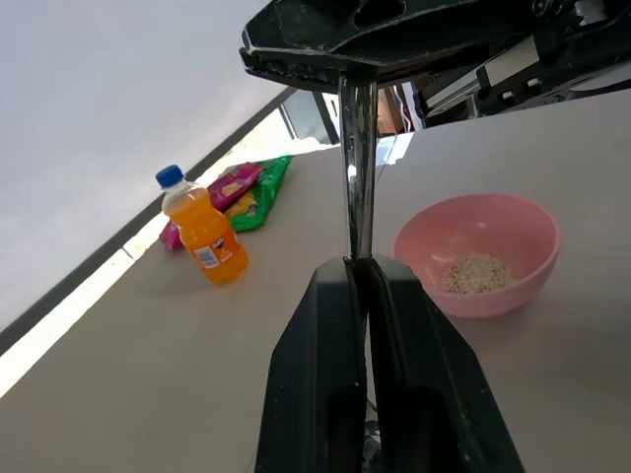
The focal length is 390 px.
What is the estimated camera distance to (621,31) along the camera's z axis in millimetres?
80

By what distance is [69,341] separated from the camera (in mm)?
527

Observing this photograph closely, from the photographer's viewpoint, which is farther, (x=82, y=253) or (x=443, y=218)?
(x=82, y=253)

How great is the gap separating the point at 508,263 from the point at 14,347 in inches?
27.91

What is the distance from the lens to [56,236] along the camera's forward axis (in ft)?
2.202

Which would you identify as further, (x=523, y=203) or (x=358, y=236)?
(x=523, y=203)

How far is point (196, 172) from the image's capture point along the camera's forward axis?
3.034 ft

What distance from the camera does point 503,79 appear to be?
0.302 feet

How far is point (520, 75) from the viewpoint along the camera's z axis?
0.089m

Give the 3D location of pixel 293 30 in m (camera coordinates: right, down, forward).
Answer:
(-0.004, -0.040, 0.075)

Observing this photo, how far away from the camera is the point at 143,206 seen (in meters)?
0.815

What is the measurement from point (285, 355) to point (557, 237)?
0.896 ft

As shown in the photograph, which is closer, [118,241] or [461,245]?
[461,245]

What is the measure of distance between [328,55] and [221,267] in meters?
0.442

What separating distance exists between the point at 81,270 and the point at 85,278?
0.016m

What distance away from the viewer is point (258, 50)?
2.92 inches

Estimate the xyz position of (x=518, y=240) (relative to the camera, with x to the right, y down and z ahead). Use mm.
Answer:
(177, 3, 336)

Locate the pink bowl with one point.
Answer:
[480, 253]
